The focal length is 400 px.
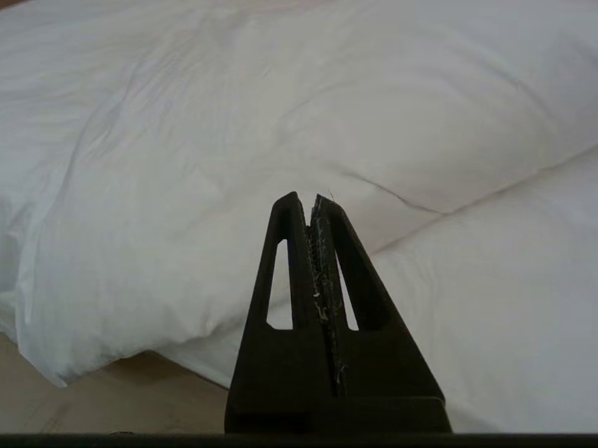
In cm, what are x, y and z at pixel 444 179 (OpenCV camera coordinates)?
(16.2, -5.0, 45.8)

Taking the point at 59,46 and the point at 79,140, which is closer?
the point at 79,140

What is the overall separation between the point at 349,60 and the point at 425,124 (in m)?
0.14

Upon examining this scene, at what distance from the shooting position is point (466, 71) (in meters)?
0.45

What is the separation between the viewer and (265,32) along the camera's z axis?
1.980 feet

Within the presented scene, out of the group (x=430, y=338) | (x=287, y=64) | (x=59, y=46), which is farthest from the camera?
(x=59, y=46)

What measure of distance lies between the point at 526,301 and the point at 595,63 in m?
0.26

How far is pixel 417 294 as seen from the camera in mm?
455

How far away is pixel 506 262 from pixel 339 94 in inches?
10.80

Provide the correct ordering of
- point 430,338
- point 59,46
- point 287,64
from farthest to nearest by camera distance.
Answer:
point 59,46
point 287,64
point 430,338

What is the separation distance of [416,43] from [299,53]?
0.502ft

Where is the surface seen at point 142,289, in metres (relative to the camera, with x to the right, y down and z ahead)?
(-0.191, 0.079, 0.478)

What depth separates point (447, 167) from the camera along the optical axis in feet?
1.48

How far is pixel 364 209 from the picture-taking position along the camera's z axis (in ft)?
1.46

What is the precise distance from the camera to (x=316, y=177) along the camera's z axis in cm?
44.4

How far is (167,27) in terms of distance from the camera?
2.974ft

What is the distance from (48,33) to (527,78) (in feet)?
3.38

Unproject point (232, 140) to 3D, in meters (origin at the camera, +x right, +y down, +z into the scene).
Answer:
(-0.081, -0.101, 0.486)

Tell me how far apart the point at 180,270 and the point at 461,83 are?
37.7 cm

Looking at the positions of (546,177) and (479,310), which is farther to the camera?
(546,177)

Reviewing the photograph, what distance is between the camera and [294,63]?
1.753 feet

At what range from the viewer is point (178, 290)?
18.35 inches
